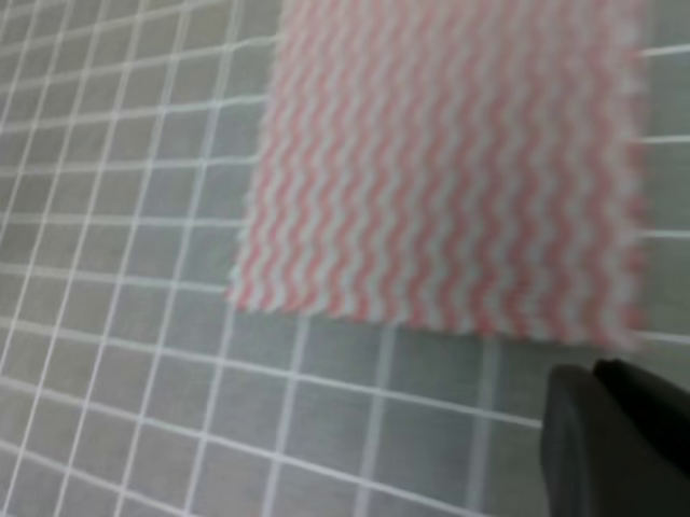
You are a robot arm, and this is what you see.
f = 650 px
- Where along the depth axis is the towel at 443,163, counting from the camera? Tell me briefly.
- Approximately 12 in.
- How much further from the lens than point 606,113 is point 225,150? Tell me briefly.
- 4 in.
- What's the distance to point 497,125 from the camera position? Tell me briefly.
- It's about 12 in away.
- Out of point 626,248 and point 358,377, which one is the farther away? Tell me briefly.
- point 358,377
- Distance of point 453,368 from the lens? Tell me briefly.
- Estimated at 11 in.
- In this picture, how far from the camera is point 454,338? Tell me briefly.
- Roughly 11 in from the viewpoint.
